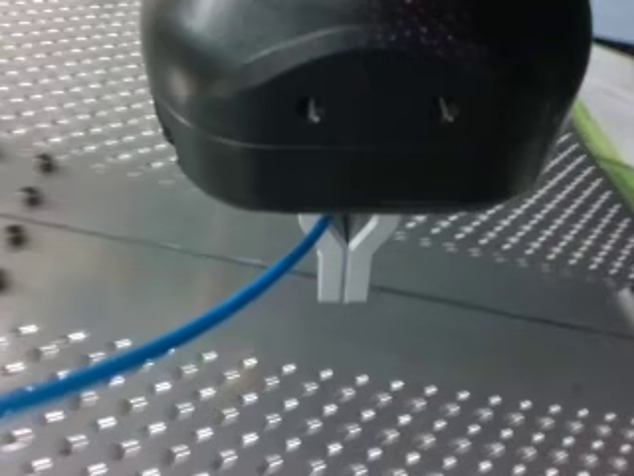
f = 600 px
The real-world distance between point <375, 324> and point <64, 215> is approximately 7 inches.
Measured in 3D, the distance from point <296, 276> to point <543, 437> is 6 inches.
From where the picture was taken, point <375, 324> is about 13 inches away.
